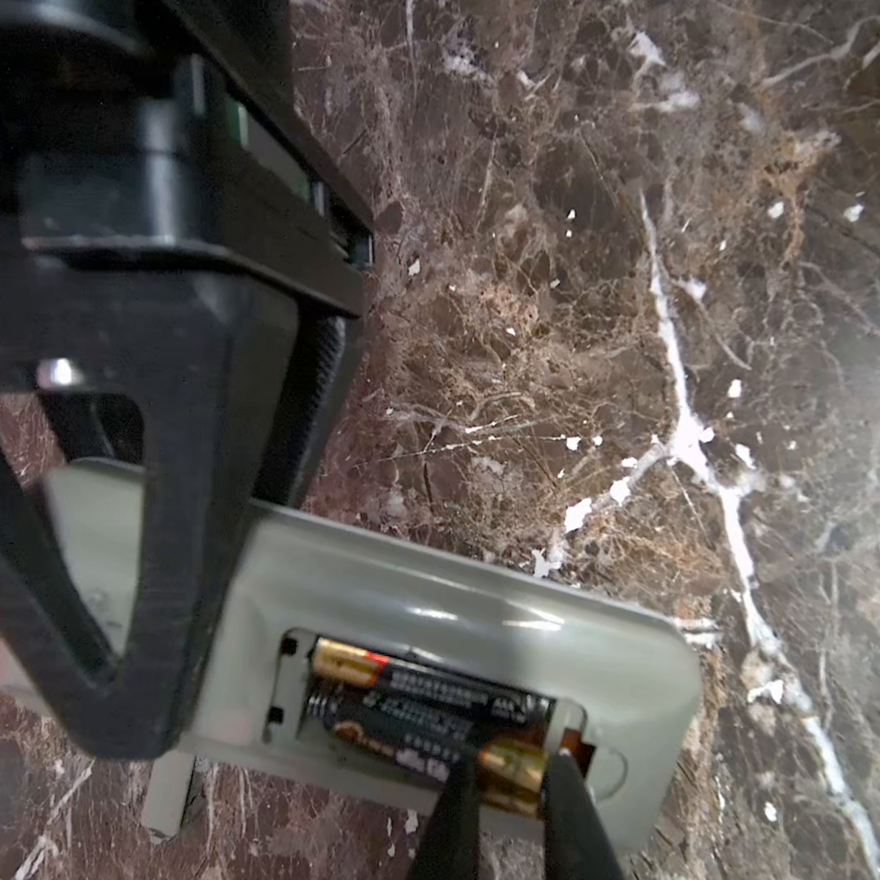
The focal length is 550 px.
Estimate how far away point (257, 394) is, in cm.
7.8
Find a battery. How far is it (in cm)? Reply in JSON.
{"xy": [473, 697], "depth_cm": 9.9}
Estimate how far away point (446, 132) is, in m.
0.270
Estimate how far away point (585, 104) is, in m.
0.245
